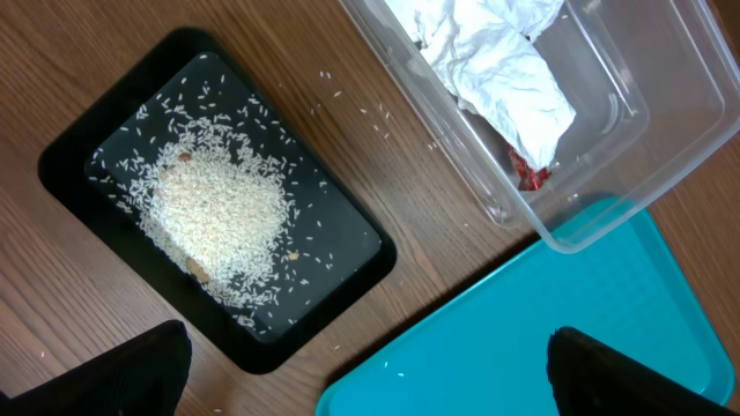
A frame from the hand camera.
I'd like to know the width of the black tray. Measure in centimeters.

18.9 cm.

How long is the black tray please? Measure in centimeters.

28.4 cm.

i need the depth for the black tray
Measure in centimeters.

33.0 cm.

